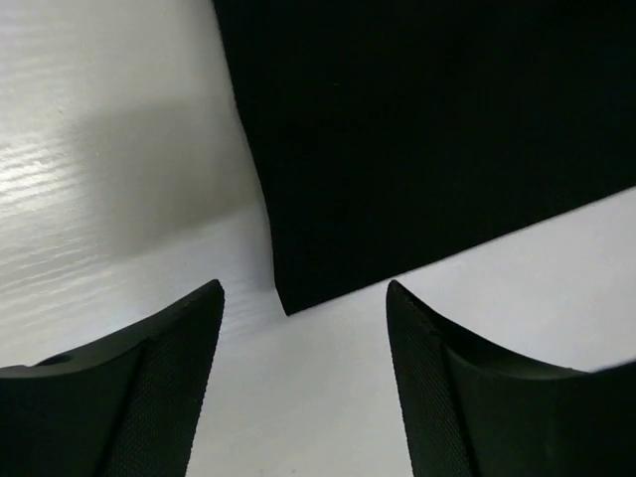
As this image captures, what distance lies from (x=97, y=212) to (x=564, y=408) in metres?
0.15

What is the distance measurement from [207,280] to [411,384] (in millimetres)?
104

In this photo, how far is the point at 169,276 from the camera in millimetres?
167

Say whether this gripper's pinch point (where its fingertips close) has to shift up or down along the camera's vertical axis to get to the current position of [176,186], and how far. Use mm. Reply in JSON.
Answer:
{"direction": "up", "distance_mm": 39}

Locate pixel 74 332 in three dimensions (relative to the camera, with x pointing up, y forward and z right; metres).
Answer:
(-0.037, 0.158, -0.100)

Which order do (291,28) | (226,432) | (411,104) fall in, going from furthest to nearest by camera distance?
(226,432) → (411,104) → (291,28)

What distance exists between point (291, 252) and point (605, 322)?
1.003ft

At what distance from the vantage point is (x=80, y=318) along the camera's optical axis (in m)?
0.16

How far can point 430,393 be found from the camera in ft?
0.29

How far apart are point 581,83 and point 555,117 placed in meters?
0.03

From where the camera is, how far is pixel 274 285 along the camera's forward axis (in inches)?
7.43

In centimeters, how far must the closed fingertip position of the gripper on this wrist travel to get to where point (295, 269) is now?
3.9

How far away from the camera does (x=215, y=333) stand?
0.450 ft

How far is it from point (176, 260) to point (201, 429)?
0.09m

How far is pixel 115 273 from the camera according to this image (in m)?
0.16

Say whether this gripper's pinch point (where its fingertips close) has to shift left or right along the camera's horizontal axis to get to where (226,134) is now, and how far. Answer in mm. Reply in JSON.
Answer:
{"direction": "left", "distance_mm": 31}

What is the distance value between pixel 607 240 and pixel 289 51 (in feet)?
0.92

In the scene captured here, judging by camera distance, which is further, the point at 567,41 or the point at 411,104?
the point at 567,41

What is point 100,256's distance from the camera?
0.501 feet

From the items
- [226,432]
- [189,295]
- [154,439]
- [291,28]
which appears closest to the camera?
[154,439]

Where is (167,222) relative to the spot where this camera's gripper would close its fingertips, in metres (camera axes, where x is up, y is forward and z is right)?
(0.025, 0.009, -0.055)

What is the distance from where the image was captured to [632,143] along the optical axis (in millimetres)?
264

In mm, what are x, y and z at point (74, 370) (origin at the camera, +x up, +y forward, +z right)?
(-22, 65, -41)

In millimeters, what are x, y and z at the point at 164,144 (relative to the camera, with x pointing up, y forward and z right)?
(37, 149, -59)

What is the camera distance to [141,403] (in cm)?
8.0

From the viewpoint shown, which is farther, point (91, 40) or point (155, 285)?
point (155, 285)

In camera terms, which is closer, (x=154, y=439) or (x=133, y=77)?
(x=154, y=439)
